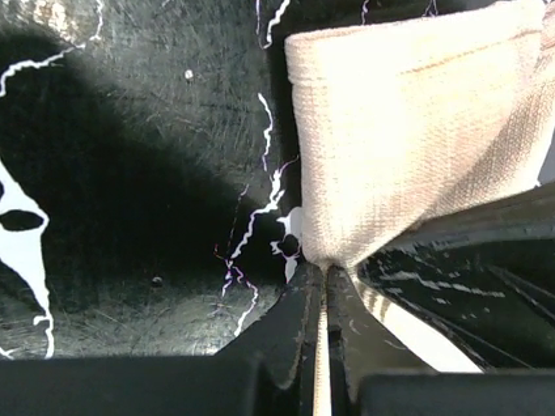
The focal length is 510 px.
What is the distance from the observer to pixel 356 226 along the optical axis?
135 mm

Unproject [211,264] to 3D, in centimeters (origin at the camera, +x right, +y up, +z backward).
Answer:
(-1.6, -1.5, -13.2)

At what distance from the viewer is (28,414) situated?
0.033 meters

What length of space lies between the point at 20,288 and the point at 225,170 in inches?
1.95

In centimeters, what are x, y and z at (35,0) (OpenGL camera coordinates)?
(-4.1, 3.5, -9.1)

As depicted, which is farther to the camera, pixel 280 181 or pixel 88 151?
pixel 280 181

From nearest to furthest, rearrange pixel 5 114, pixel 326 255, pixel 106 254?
pixel 5 114 < pixel 106 254 < pixel 326 255

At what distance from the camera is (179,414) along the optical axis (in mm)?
43

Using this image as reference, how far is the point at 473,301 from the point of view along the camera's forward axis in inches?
4.62

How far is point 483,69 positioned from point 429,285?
2.26 inches

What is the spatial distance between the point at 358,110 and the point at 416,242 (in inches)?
1.39

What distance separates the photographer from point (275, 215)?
0.450ft

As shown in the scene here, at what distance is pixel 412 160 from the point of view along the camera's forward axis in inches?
5.12

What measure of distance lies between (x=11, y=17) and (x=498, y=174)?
0.418 ft

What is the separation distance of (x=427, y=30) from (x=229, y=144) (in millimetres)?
54

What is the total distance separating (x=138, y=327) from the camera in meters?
0.128

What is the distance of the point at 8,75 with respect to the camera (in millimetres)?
93

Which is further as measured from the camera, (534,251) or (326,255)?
(326,255)

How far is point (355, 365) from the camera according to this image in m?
0.077

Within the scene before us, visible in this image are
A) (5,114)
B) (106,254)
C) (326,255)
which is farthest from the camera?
(326,255)

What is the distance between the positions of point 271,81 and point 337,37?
0.018 metres

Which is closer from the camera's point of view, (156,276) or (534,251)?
(534,251)

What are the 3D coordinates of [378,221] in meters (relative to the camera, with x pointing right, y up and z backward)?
(0.027, -0.004, -0.135)
